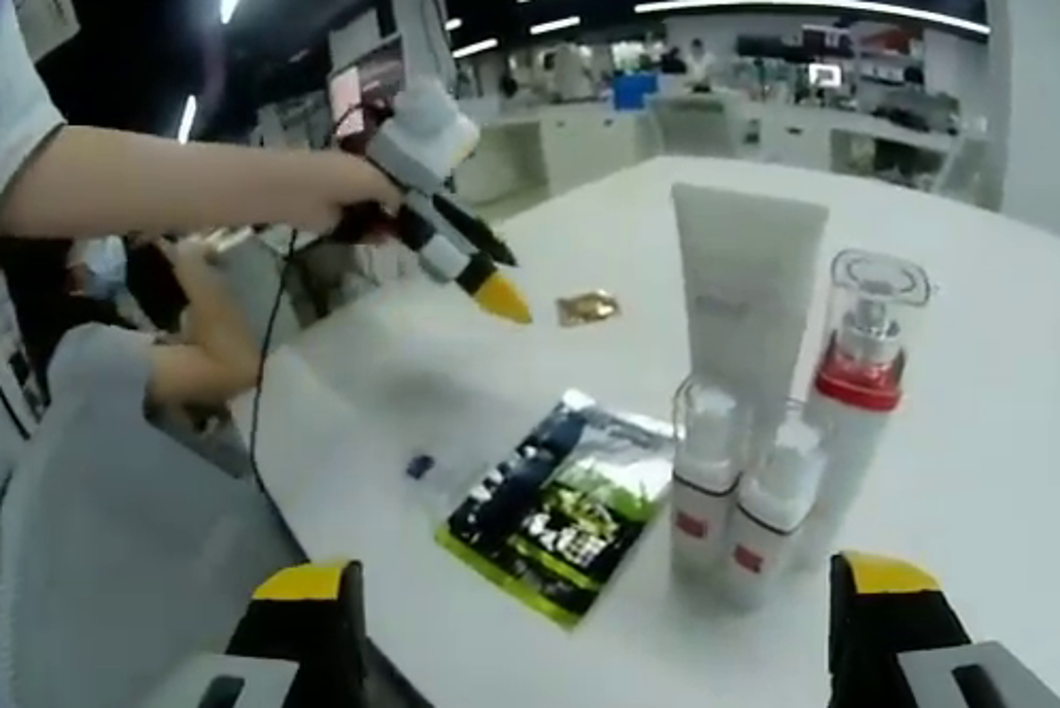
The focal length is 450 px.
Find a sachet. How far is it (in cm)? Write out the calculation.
Pixel: (589, 309)
Endpoints: (557, 311), (618, 302)
Size in pixels = √((618 − 557)² + (311 − 302)²) = 62 px
True size ≈ 6.6 cm
Distance = focal length × true size ÷ size in pixels = 450 × 6.6 ÷ 62 = 47.9 cm
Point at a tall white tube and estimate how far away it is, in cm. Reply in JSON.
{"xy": [738, 322], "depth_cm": 17.3}
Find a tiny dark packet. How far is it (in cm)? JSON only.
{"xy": [419, 466], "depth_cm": 31.8}
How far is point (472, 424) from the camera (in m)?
0.352
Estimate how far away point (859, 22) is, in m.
2.960
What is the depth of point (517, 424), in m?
0.347
